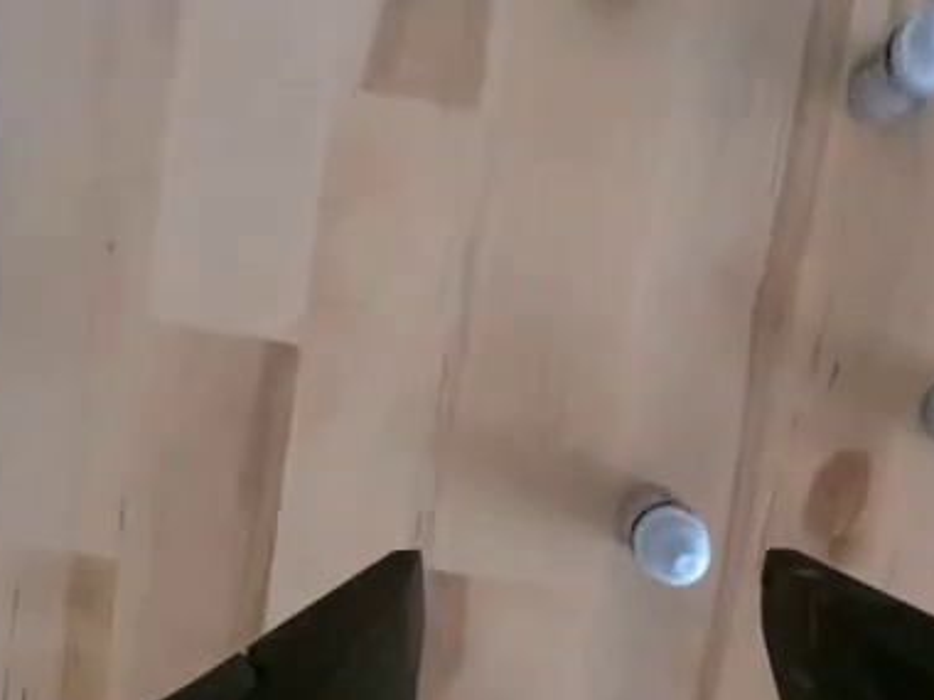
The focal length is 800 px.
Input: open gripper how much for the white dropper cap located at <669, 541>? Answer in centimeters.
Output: 1.8
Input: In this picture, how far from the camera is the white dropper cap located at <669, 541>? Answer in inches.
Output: 7.4
